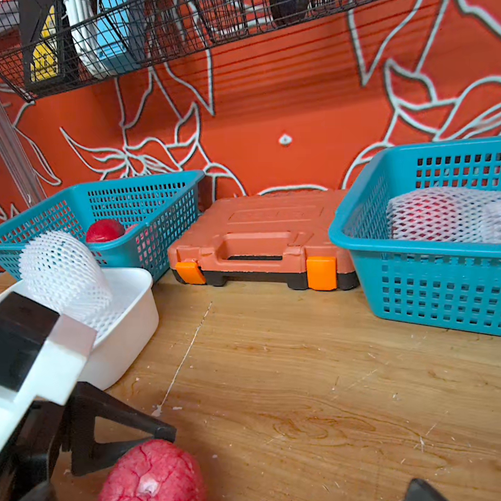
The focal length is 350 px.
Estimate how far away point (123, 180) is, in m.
0.70
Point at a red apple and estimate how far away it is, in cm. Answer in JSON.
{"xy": [109, 226], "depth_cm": 62.9}
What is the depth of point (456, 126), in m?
0.46
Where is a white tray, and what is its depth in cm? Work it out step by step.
Location: (126, 325)
Edges: (92, 321), (151, 336)
Size in the image = sqrt((151 - 92)^2 + (336 - 321)^2) = 61 px
True size ≈ 7.1 cm
Depth = focal length * true size / size in the image = 350 * 7.1 / 61 = 40.7 cm
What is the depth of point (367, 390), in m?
0.32
